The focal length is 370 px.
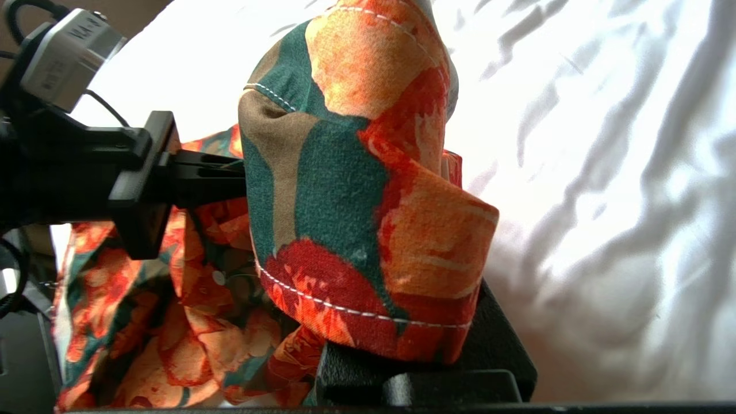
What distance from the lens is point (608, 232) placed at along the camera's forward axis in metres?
0.223

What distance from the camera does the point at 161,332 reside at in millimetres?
344

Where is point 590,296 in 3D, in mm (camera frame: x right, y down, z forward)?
(130, 53, 214)

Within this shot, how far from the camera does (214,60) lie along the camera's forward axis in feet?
1.710

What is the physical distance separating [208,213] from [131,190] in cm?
6.5

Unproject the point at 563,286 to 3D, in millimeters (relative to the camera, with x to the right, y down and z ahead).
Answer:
(118, 48, 223)

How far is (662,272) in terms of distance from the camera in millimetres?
203

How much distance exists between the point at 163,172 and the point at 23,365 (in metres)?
0.339

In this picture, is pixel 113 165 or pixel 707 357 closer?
pixel 707 357

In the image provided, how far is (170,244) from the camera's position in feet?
1.049

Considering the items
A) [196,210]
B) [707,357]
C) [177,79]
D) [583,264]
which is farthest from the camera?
[177,79]

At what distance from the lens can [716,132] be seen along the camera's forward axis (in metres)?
0.215

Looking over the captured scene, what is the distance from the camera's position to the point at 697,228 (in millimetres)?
203

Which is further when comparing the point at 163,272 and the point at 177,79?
the point at 177,79

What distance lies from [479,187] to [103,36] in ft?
0.822

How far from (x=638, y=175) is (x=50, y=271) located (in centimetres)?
75.5

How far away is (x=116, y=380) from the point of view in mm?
337
